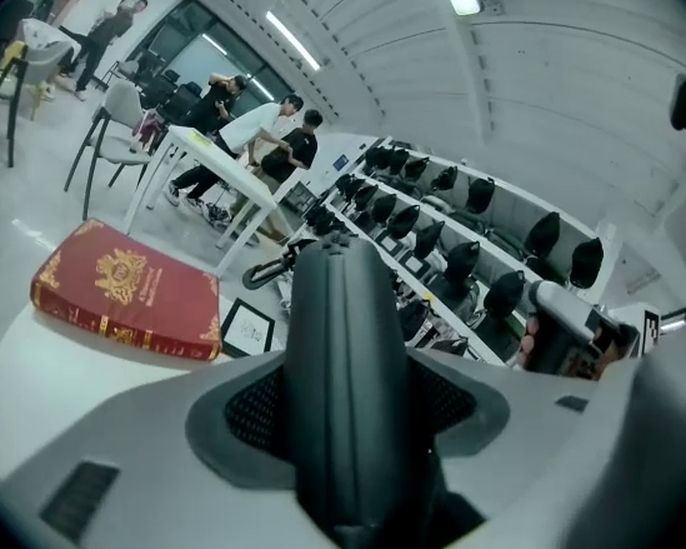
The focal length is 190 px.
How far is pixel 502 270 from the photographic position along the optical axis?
2.824 feet

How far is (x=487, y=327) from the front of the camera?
2.789 ft

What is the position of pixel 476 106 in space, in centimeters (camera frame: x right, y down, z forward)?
(125.5, -154.7, 112.8)

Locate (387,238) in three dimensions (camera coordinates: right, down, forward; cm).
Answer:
(37.5, -30.0, 151.7)

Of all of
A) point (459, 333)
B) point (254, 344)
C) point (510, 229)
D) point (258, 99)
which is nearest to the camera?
point (254, 344)

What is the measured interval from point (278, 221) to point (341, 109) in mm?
2990

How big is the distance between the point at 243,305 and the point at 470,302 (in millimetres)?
1137

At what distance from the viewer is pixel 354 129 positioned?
11.561 feet

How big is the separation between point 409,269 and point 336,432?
52.35 inches

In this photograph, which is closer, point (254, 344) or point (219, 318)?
point (219, 318)

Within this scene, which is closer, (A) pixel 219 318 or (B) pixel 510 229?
(A) pixel 219 318

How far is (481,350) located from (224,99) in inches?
142.31

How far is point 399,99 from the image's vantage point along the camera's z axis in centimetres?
201.4

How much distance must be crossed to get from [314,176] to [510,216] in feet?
15.153

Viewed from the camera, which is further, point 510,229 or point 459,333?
point 510,229

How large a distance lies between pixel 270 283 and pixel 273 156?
5.021ft

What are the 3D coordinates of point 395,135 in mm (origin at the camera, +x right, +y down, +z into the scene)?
(928, -2454, 2762)

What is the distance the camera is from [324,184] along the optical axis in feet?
15.880

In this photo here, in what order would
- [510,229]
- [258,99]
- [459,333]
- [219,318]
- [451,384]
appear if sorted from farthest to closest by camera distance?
[258,99]
[510,229]
[459,333]
[219,318]
[451,384]

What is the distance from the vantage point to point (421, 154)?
4.315 ft

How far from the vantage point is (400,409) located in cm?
7.7

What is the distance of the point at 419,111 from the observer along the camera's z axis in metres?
1.982

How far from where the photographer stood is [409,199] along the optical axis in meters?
1.241
